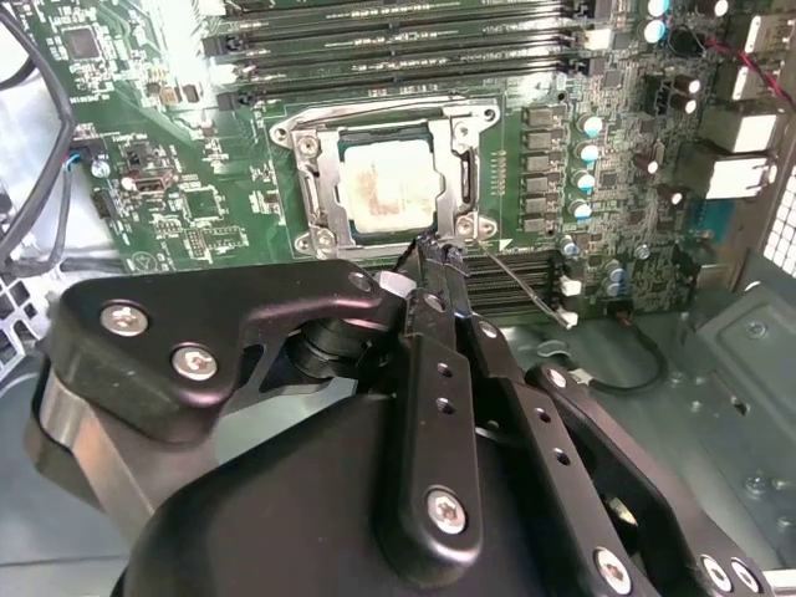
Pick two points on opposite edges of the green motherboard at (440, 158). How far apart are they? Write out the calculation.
Physical span: about 27.9 cm
Edge pixels: (83, 158), (682, 158)
Span in pixels = 682 - 83 = 599 px
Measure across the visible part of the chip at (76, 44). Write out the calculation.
Physical span: about 1.3 cm
Edge pixels: (65, 46), (96, 41)
Span in pixels = sqrt((96 - 65)^2 + (46 - 41)^2) = 31 px
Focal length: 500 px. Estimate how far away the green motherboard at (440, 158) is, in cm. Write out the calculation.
Depth = focal length * physical span / span in pixels = 500 * 27.9 / 599 = 23.3 cm
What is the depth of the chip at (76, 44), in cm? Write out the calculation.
Depth = focal length * physical span / span in pixels = 500 * 1.3 / 31 = 21.0 cm
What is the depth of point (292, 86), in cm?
20.9
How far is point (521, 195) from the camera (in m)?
0.24
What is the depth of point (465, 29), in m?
0.20
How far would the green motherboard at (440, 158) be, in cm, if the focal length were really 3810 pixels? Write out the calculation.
Depth = focal length * physical span / span in pixels = 3810 * 27.9 / 599 = 177.5 cm
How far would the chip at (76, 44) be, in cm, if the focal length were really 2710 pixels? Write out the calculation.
Depth = focal length * physical span / span in pixels = 2710 * 1.3 / 31 = 113.6 cm
